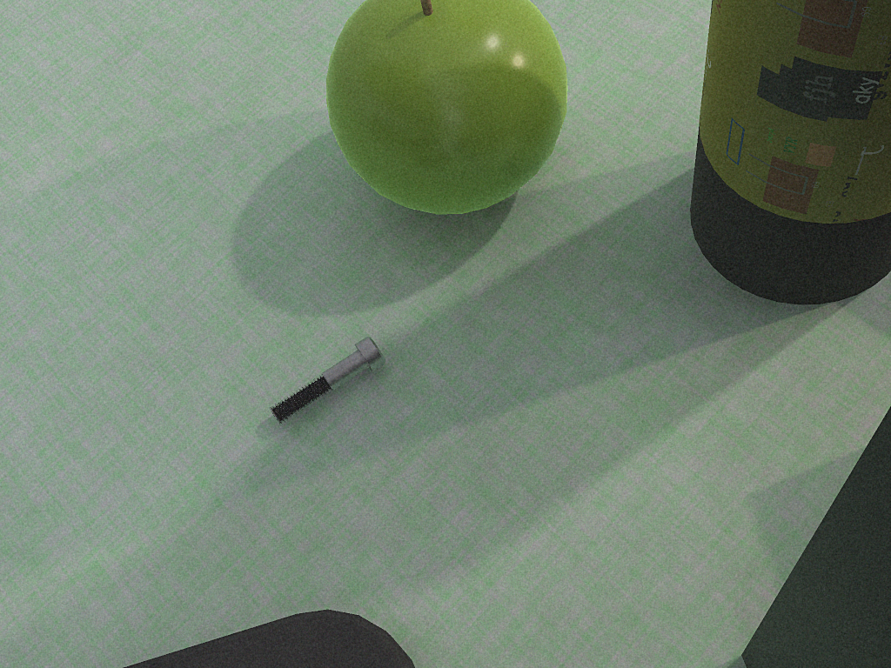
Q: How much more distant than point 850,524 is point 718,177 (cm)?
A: 12.0
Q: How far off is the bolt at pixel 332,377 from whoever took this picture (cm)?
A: 27.5
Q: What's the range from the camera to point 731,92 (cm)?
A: 22.0
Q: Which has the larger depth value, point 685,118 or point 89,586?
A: point 685,118
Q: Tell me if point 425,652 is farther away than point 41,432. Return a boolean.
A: False
